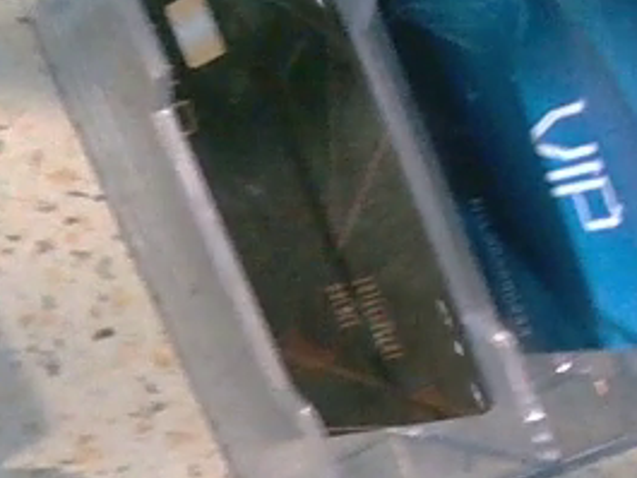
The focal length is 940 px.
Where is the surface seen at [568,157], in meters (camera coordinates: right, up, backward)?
(0.037, 0.012, -0.140)

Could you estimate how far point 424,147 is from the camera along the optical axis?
5.70 inches

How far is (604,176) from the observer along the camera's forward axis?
0.137 m

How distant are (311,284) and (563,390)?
45 mm

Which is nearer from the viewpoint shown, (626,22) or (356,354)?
(626,22)

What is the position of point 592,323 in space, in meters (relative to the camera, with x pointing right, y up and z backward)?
(0.043, -0.013, -0.146)

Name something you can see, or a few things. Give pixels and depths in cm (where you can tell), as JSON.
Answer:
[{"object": "clear plastic box", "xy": [320, 467]}, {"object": "black card", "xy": [308, 166], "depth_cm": 15.3}, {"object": "blue card", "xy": [621, 226], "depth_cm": 13.8}]

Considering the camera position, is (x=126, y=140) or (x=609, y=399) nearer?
(x=609, y=399)

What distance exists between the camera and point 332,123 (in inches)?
5.82

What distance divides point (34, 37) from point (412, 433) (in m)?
0.101

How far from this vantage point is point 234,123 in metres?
0.158

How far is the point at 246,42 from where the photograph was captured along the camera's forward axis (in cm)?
15.2

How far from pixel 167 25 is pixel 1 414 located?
0.083 metres

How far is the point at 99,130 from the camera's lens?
0.179 m

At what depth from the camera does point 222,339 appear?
0.539ft

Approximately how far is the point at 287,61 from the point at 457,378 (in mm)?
57

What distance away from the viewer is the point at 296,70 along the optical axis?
148 millimetres
